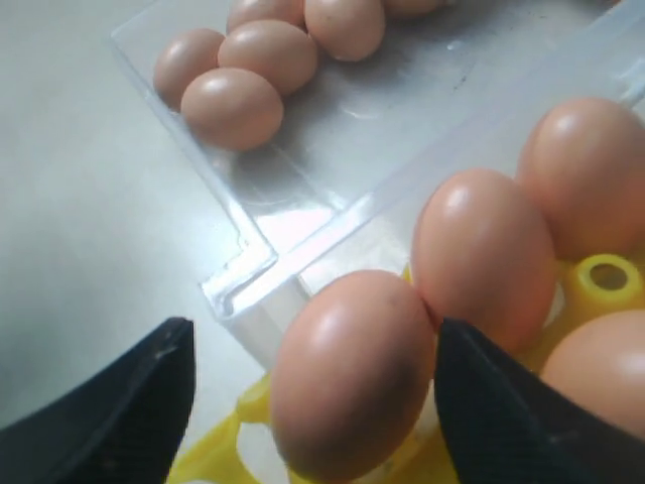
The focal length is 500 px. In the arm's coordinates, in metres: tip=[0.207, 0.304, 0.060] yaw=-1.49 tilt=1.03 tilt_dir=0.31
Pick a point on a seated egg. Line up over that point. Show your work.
Seated egg: at (348, 373)
Spot straight below the gripper: (321, 356)
Gap right in the picture ≈ 0.006 m
Gap up in the picture ≈ -0.004 m
Picture right, in the arm's axes = (cos(yaw), sin(yaw)) = (cos(-1.49), sin(-1.49)) = (0.081, -0.997)
Picture up, in the arm's axes = (-sin(yaw), cos(yaw)) = (0.997, 0.081)
Move = gap right · picture right + gap up · picture up = 0.006 · (0.081, -0.997) + (-0.004) · (0.997, 0.081) = (-0.004, -0.006) m
Goal = tip + move = (0.207, 0.304) + (-0.004, -0.006) = (0.203, 0.298) m
Distance to move = √((-0.004)² + (-0.006)²) = 0.007 m
Lined up before moving (within 0.02 m)? 0.007 < 0.02, so yes
